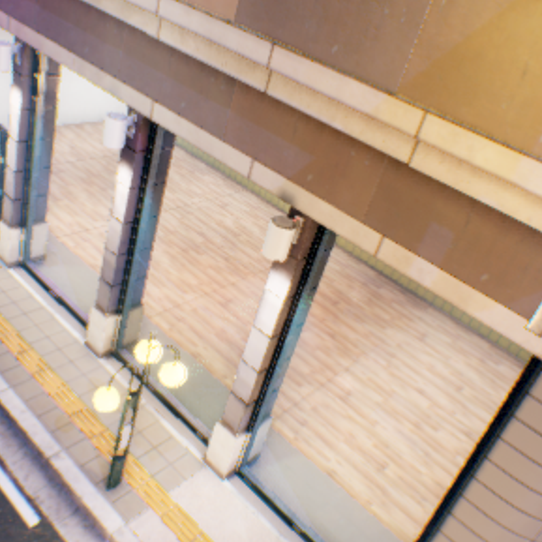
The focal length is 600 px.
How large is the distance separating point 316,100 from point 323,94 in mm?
173

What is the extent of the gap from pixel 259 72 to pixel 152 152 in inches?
98.9

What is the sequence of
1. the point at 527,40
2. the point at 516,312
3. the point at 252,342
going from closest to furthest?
the point at 527,40, the point at 516,312, the point at 252,342

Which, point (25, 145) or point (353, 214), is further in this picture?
point (25, 145)

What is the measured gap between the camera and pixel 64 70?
1623cm

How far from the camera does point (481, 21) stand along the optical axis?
4.65 m

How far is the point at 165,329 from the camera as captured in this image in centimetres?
1091

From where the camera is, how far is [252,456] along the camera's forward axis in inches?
355

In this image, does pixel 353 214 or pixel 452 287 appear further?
pixel 353 214

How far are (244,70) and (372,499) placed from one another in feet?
20.9

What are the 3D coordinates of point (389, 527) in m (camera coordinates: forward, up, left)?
(8.75, -3.57, -1.63)

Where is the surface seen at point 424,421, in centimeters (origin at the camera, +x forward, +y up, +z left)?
(1084, -259, -266)

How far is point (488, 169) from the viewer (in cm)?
494

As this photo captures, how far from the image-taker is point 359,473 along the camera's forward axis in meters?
9.42

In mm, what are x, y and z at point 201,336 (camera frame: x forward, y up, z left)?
(11022, -1169, 1295)

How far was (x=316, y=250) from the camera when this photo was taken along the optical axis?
6817 mm

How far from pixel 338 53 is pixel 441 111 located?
114 centimetres

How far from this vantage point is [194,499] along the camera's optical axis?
8182mm

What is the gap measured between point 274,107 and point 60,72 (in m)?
12.1

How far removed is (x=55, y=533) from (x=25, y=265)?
210 inches

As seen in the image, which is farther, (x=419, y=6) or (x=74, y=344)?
(x=74, y=344)

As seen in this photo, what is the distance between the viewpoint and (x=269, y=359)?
7.64 metres

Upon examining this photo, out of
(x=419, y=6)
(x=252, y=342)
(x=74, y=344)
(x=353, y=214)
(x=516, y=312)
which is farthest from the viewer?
(x=74, y=344)
